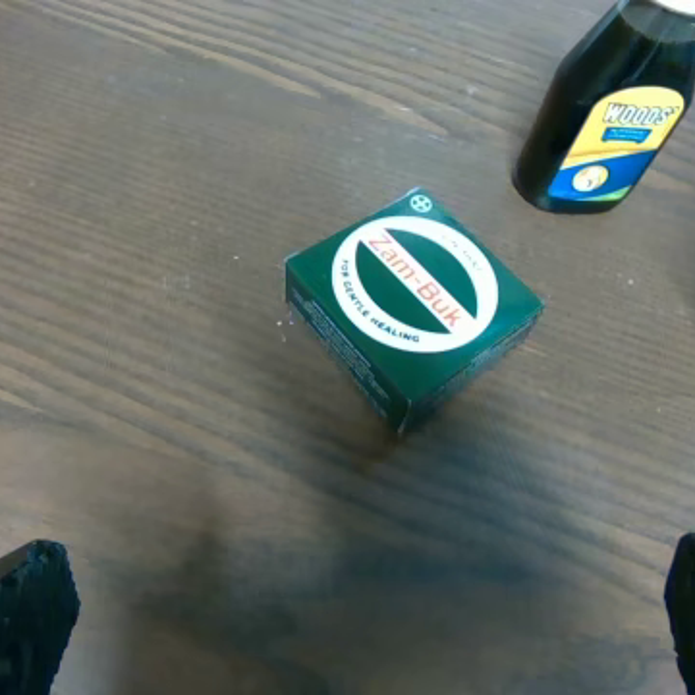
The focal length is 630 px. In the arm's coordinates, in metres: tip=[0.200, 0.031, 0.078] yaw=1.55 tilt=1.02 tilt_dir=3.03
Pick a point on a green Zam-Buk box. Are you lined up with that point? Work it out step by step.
Green Zam-Buk box: pixel (417, 309)
Going straight down, the gripper lands at: (306, 646)
Offset right in the image: about 0.029 m
Offset up in the image: about 0.098 m
Image right, in the arm's axes = (cos(yaw), sin(yaw)) = (cos(1.55), sin(1.55)) = (0.021, 1.000)
Image up, in the arm's axes = (-sin(yaw), cos(yaw)) = (-1.000, 0.021)
Move = offset right * image right + offset up * image up = 0.029 * (0.021, 1.000) + 0.098 * (-1.000, 0.021) = (-0.097, 0.031) m
Goal = tip + move = (0.200, 0.031) + (-0.097, 0.031) = (0.103, 0.062) m
Length of the move = sqrt((-0.097)^2 + 0.031^2) = 0.102 m
Lined up (within 0.02 m)? 0.102 >= 0.02, so no
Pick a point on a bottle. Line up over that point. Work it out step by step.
Bottle: pixel (618, 95)
Going straight down, the gripper lands at: (306, 646)
Offset right in the image: about 0.097 m
Offset up in the image: about 0.172 m
Image right, in the arm's axes = (cos(yaw), sin(yaw)) = (cos(1.55), sin(1.55)) = (0.021, 1.000)
Image up, in the arm's axes = (-sin(yaw), cos(yaw)) = (-1.000, 0.021)
Move = offset right * image right + offset up * image up = 0.097 * (0.021, 1.000) + 0.172 * (-1.000, 0.021) = (-0.170, 0.101) m
Goal = tip + move = (0.200, 0.031) + (-0.170, 0.101) = (0.030, 0.132) m
Length of the move = sqrt((-0.170)^2 + 0.101^2) = 0.198 m
Already lined up (within 0.02 m)? 0.198 >= 0.02, so no
